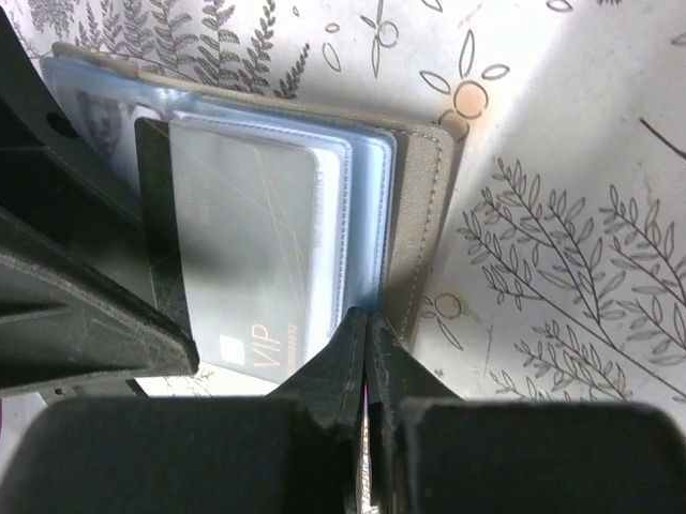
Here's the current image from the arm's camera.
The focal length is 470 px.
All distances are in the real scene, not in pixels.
Any idea how far pixel 599,97 is from pixel 26,359? Tell me briefly.

They're about 6.5 inches apart.

Camera-wise, pixel 26,359 or pixel 515,80, which is closer? Tell me briefly.

Going with pixel 515,80.

Distance of pixel 455,255 from camera < 3 inches? True or false?

false

Compute the depth of pixel 630,100 in camera coordinates. Tell me briefly.

About 3.8 inches.

Next, the distance between pixel 630,100 and pixel 455,255. Tell me briefly.

That's roughly 2.3 inches.

Straight-line distance, pixel 309,377 to pixel 670,153? Tell me briefly.

I'd say 3.5 inches.

